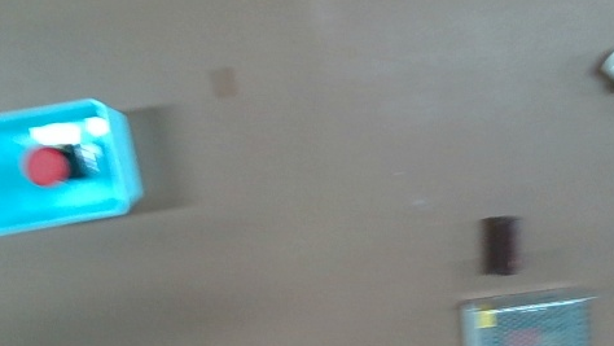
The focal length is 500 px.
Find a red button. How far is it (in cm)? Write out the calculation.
Pixel: (47, 163)
Opposite edges: (23, 166), (69, 166)
Size in the image = 69 − 23 = 46 px
Real size ≈ 4.1 cm
Depth = focal length × real size / size in the image = 500 × 4.1 / 46 = 44.6 cm
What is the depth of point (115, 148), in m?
0.49
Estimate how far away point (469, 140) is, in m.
0.55
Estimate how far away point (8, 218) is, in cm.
52.0
